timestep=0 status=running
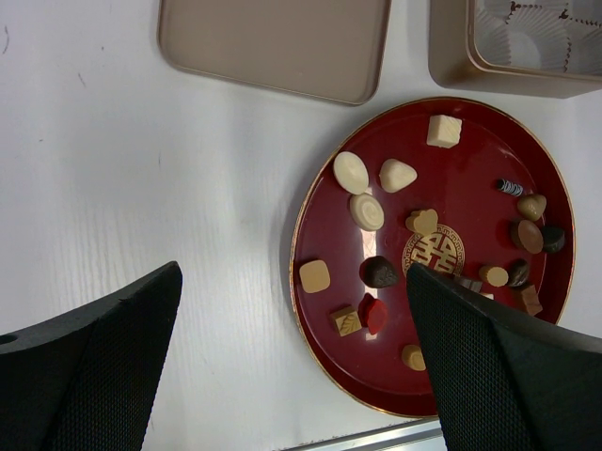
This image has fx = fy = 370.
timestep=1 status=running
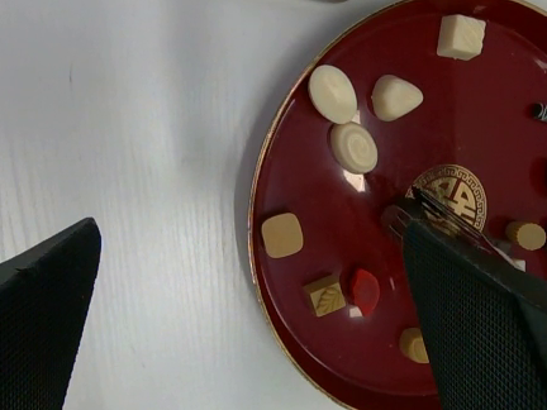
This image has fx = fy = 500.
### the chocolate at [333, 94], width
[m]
That'd be about 0.03 m.

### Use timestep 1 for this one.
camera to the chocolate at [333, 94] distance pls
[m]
0.31 m.

